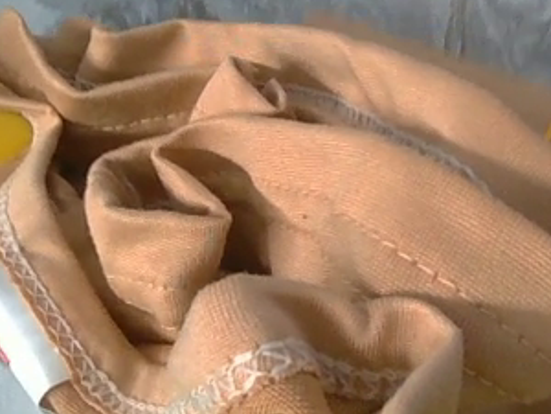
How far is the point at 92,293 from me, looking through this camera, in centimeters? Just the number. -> 11.5
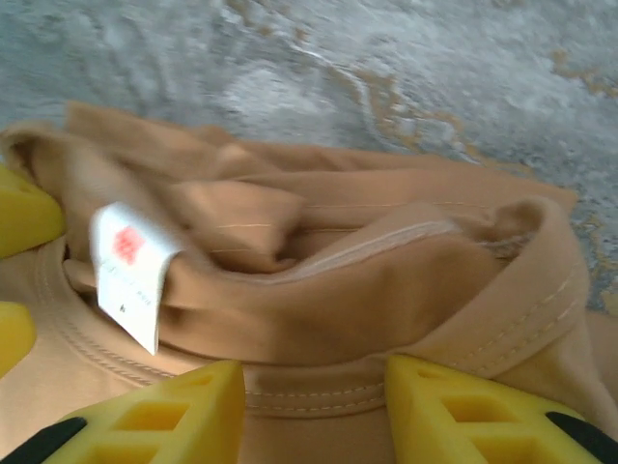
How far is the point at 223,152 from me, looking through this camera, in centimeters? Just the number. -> 12.7
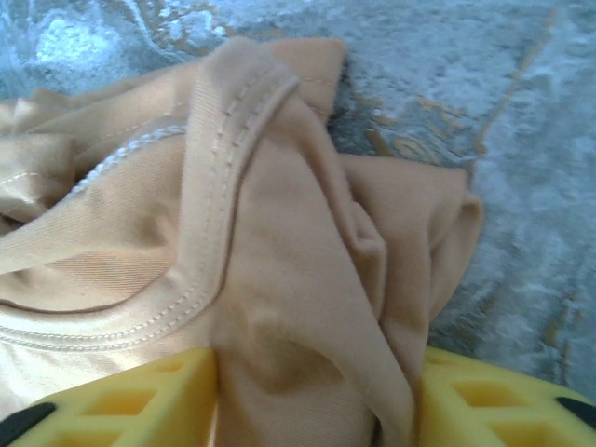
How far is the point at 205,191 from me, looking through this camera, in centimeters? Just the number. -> 7.0
